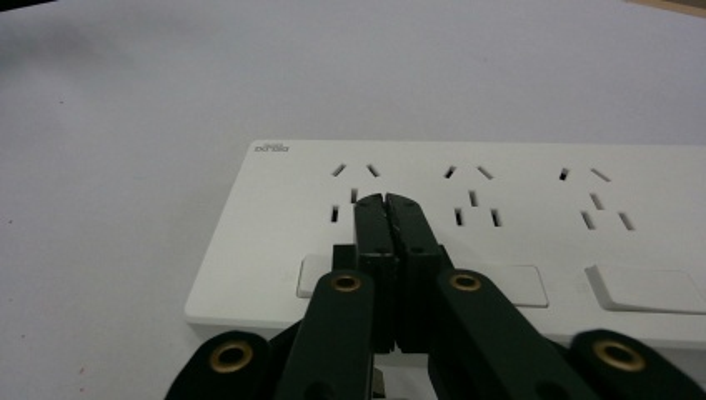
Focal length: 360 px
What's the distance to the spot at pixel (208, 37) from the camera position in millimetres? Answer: 300 mm
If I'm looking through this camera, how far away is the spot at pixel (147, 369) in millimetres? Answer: 118 mm
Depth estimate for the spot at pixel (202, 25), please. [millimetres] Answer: 319 mm
